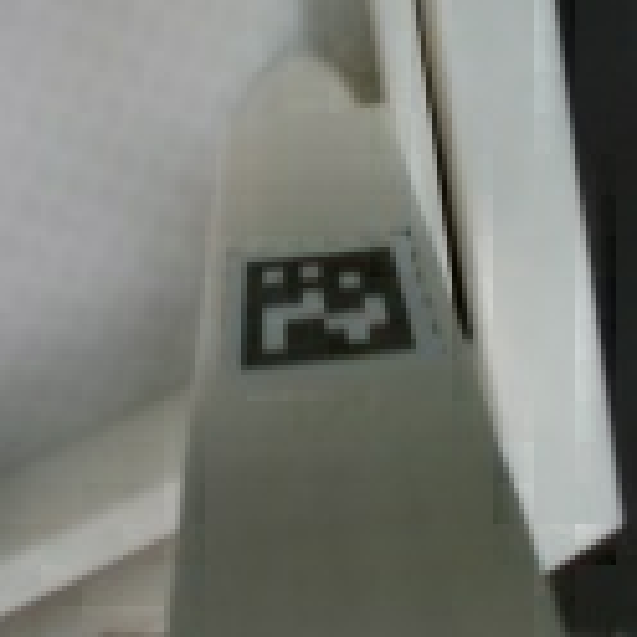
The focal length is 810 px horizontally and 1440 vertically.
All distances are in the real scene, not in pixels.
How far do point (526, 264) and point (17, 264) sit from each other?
11.0 centimetres

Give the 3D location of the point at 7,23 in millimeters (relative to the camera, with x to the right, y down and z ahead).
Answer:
(-66, -35, 169)

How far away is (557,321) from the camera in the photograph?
160 millimetres

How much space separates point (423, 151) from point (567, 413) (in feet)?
0.14

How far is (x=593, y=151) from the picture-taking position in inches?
7.16

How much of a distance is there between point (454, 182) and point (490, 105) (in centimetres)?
1.0

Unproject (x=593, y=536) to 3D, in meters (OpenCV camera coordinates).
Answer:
(0.057, 0.025, 0.171)

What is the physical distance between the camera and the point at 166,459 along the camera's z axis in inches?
7.07

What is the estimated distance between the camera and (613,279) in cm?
18.9

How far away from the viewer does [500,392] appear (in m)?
0.16

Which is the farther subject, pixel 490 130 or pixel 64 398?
pixel 64 398

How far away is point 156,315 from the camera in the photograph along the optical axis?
185mm

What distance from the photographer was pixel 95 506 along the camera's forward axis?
18.1 cm

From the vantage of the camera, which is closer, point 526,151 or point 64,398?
point 526,151

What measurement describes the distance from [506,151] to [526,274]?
0.01 m

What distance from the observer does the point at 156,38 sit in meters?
0.17

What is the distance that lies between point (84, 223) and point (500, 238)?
0.296 ft

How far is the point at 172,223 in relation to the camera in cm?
18.0

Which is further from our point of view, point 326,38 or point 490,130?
point 326,38

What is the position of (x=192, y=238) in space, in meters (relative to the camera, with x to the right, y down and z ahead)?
(-0.028, -0.010, 0.181)

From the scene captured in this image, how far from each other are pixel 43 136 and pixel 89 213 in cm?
1.4
